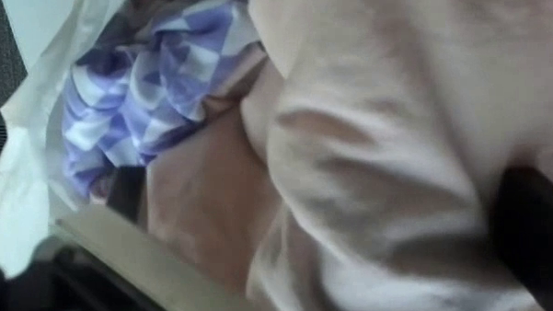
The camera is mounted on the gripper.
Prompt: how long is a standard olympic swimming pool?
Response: it's 50 metres long.

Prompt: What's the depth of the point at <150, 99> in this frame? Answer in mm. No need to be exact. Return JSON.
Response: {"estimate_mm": 188}

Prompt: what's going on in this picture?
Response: a blurry close-up of crumpled fabrics, a big pale pinkish-beige one and a purple and white checked one, with dark gripper parts at the edges.

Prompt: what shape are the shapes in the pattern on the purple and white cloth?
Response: squares or diamonds, like checks

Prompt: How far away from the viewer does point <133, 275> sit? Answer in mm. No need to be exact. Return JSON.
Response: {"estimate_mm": 104}

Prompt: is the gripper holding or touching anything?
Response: can't tell for sure, but it's right up by the pale fabric

